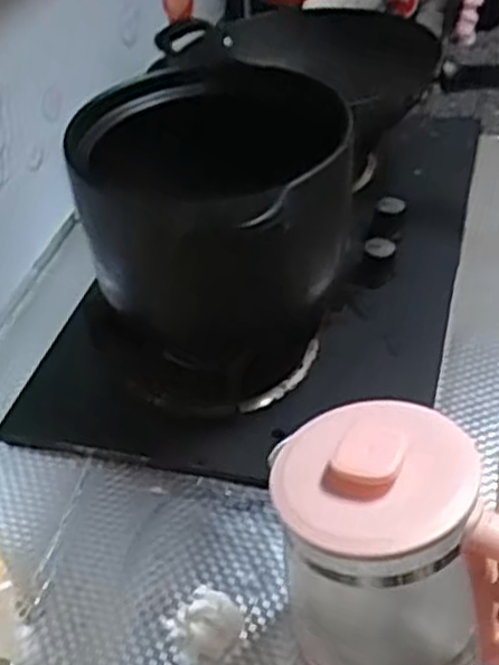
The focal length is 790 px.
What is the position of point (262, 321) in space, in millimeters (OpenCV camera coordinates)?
(12, -9, 737)

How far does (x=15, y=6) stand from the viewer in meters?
0.94

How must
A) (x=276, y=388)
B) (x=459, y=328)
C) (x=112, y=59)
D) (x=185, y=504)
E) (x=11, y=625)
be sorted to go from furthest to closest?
(x=112, y=59) > (x=459, y=328) > (x=276, y=388) > (x=185, y=504) > (x=11, y=625)

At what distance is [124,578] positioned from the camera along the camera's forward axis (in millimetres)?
679

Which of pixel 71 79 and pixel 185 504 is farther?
pixel 71 79

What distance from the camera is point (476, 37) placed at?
61.25 inches

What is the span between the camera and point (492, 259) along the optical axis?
102.9cm

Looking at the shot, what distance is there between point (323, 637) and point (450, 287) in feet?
1.78

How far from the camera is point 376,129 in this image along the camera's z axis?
1.24 metres

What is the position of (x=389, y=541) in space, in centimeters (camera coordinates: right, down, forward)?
(8.2, 12.2, 45.0)

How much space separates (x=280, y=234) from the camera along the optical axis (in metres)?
0.66

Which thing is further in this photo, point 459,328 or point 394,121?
point 394,121

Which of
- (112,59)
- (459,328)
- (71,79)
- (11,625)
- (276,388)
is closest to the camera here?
(11,625)

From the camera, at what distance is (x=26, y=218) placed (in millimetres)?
1023

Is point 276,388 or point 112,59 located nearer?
point 276,388

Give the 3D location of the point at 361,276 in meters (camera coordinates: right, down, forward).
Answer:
(0.134, -0.064, 0.955)

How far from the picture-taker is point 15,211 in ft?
3.28

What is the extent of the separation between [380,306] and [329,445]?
0.44 metres

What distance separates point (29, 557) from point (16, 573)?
0.02 meters

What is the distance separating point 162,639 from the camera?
623mm

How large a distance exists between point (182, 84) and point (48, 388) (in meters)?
0.33

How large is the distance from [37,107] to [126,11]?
29.5 centimetres

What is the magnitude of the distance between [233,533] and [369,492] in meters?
0.27
